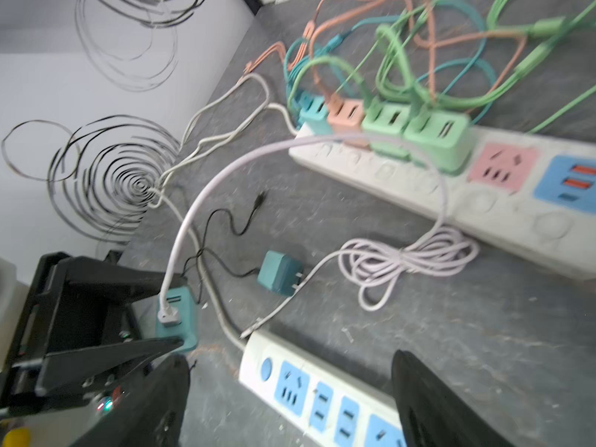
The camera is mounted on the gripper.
how far do the fingers have to go forward to get to the free pink socket located at (502, 168)
Answer in m. Number only.
Answer:
0.126
Sideways distance, fingertips to the small power strip located at (345, 415)? Answer in m. Number only. Positive means left.
Answer:
-0.047
How far is the teal plug located at (281, 270) from the end effector fingertips? Answer in m. Number only.
Answer:
0.194
Looking at this frame, should the TCP go left to align with the free pink socket located at (502, 168)? Yes or no?
Answer:
No
Tell me how much farther the gripper must advance to line up with the small power strip located at (345, 415). Answer in m. Number only.
Answer:
0.052
